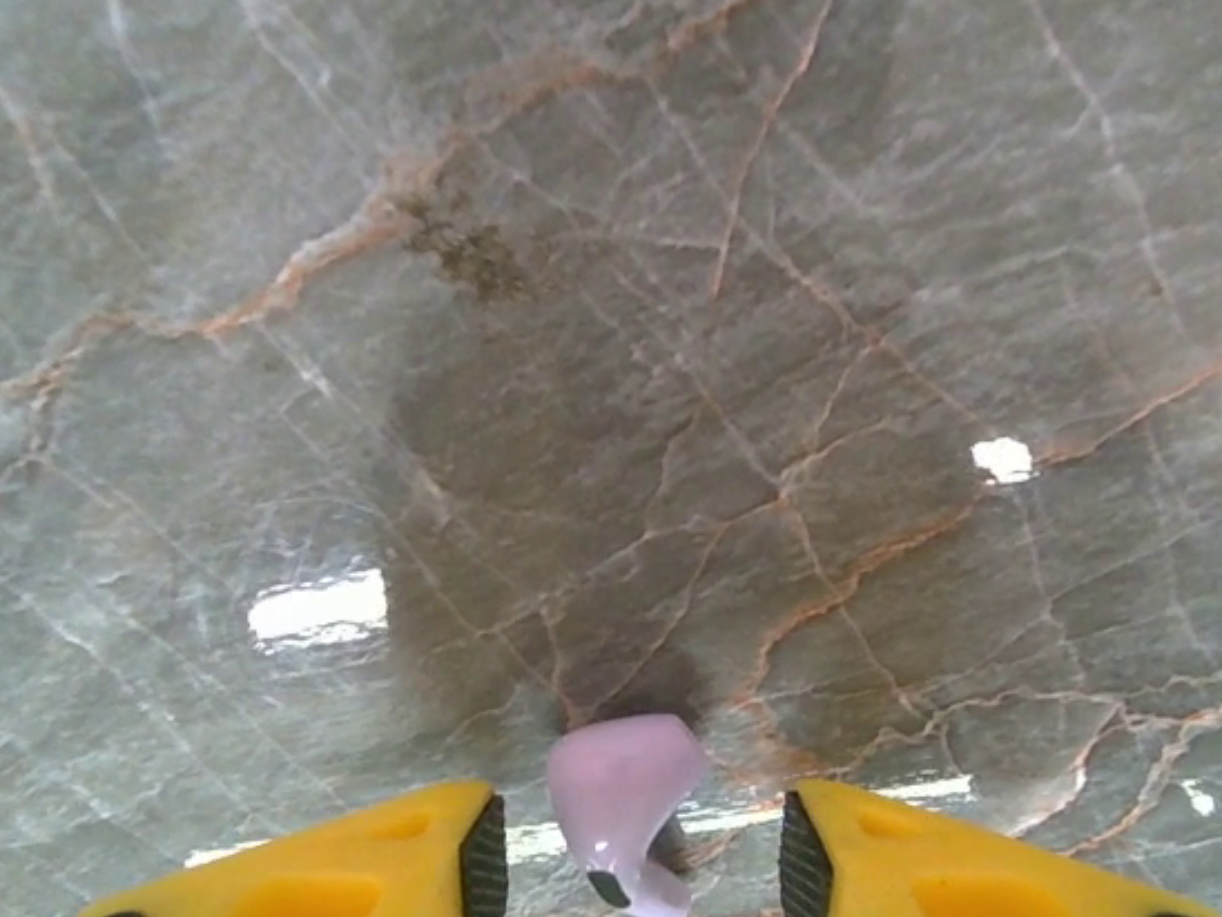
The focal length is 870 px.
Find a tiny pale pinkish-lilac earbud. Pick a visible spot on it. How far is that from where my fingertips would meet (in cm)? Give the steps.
Where the fingertips would meet: at (643, 818), depth ≈ 9.3 cm
Tiny pale pinkish-lilac earbud: at (623, 793), depth ≈ 8.7 cm
Forward = object depth - fingertip depth = 8.7 - 9.3 = -0.6 cm
Right of the fingertips ≈ -0.2 cm
Down from the fingertips ≈ -0.5 cm
Straight-line distance = √(forward² + right² + down²) = √((-0.6)² + (-0.2)² + (-0.5)²) = 0.8 cm
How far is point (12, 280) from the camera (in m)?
0.07
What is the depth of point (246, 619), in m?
0.09
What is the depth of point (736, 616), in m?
0.09
